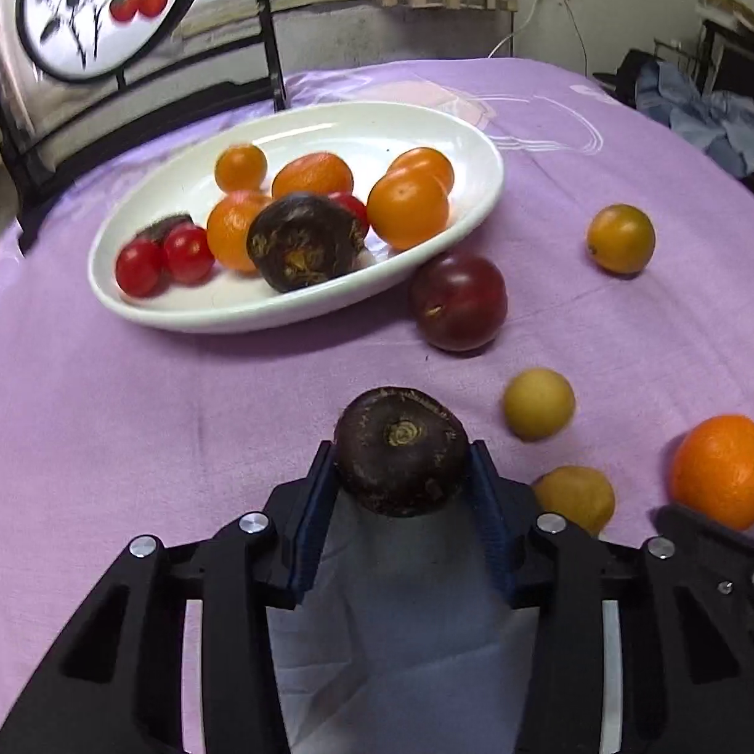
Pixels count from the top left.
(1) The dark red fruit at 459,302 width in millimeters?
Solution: In reality, the dark red fruit at 459,302 is 37 mm wide.
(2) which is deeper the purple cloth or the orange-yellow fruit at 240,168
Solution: Of the purple cloth and the orange-yellow fruit at 240,168, the more distant from the viewpoint is the orange-yellow fruit.
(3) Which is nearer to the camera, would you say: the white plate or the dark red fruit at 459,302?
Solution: When the white plate and the dark red fruit at 459,302 are compared by distance to the camera, the closer is the dark red fruit.
